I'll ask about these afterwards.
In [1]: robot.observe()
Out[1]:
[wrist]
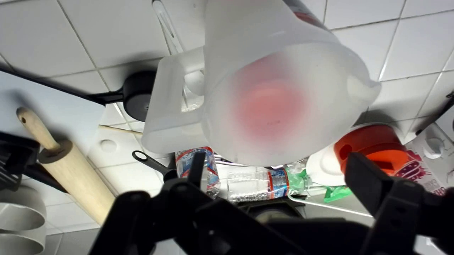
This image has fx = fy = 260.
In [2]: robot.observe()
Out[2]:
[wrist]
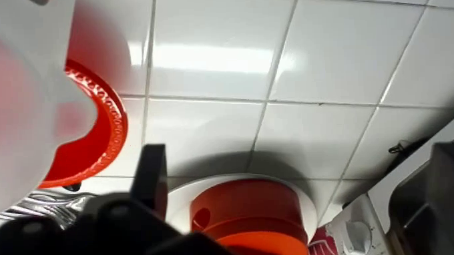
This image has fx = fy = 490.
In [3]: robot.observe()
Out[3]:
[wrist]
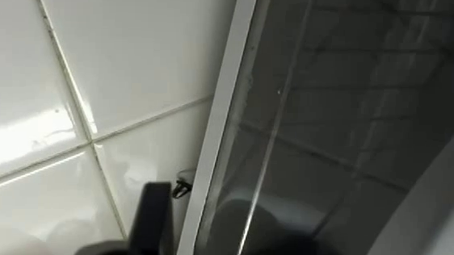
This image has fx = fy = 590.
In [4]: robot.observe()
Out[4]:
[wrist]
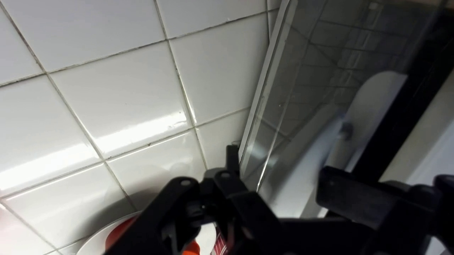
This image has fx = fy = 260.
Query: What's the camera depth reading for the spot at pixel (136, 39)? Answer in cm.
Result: 24.6 cm.
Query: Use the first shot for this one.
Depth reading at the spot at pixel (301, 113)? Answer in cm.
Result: 23.4 cm.
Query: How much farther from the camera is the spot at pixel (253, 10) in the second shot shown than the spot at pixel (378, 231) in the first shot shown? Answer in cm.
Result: 30.9 cm.
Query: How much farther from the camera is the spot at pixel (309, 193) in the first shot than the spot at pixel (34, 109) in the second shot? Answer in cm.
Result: 53.0 cm.
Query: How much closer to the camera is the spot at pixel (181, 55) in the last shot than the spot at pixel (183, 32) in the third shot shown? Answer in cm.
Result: 5.8 cm.
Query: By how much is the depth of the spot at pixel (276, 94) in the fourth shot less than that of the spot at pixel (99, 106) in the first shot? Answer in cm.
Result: 11.3 cm.
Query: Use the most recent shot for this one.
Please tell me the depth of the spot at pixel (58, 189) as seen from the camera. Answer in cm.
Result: 30.1 cm.
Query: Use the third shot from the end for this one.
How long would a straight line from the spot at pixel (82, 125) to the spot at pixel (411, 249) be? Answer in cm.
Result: 40.4 cm.
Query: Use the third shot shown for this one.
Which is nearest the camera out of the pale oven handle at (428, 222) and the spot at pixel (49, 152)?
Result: The pale oven handle at (428, 222).
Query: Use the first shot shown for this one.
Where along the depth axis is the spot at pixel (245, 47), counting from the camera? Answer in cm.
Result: 17.8 cm.
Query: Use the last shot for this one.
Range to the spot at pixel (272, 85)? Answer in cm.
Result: 29.6 cm.
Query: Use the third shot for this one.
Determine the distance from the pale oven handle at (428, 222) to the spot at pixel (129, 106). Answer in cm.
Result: 20.8 cm.
